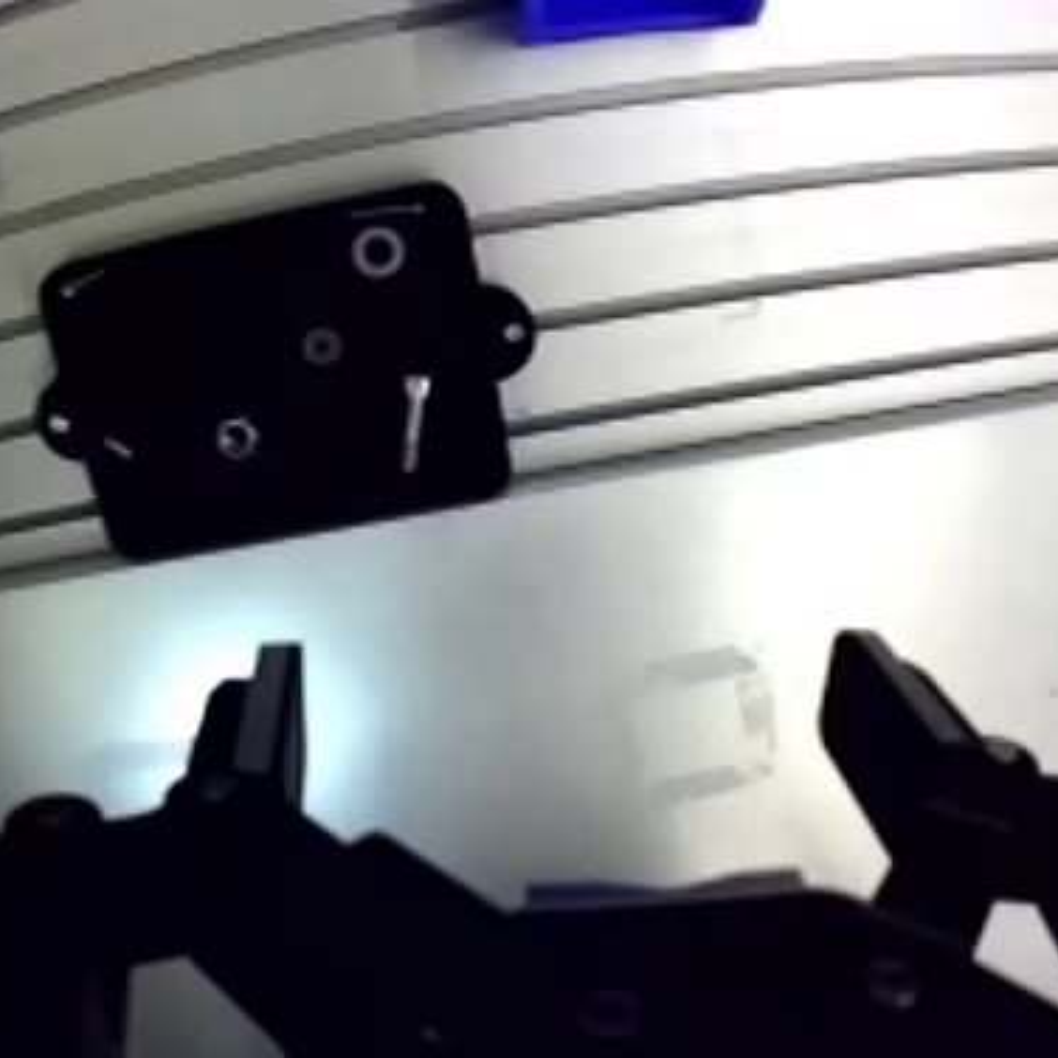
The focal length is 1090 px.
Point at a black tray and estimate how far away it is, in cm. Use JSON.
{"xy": [167, 308], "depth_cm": 48.8}
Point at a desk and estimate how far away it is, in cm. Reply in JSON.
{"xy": [935, 536], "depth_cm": 52.5}
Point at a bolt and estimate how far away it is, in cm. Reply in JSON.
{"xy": [417, 417], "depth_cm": 50.4}
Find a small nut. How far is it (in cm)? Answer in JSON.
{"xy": [237, 440], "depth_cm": 51.3}
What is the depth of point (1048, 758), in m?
0.585
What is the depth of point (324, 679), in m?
0.567
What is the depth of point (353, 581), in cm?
54.1
